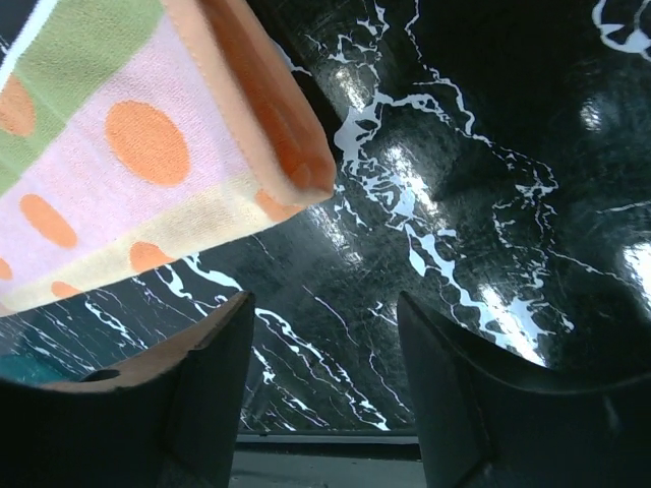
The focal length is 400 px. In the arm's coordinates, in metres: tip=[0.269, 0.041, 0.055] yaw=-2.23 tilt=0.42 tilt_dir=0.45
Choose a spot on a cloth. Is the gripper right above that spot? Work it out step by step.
Cloth: pixel (161, 134)
Spot straight below the gripper: (364, 228)
Gap right in the picture ~ -0.095 m
Gap up in the picture ~ 0.036 m
Picture right, in the arm's axes = (cos(yaw), sin(yaw)) = (cos(-2.23), sin(-2.23)) = (-0.612, -0.790)
Picture up, in the arm's axes = (-sin(yaw), cos(yaw)) = (0.790, -0.612)
Move = gap right * picture right + gap up * picture up = -0.095 * (-0.612, -0.790) + 0.036 * (0.790, -0.612) = (0.087, 0.053) m
New position = tip + move = (0.269, 0.041) + (0.087, 0.053) = (0.356, 0.094) m
Length of the move = sqrt(0.087**2 + 0.053**2) = 0.102 m
Lined up (within 0.02 m)? 0.102 >= 0.02, so no
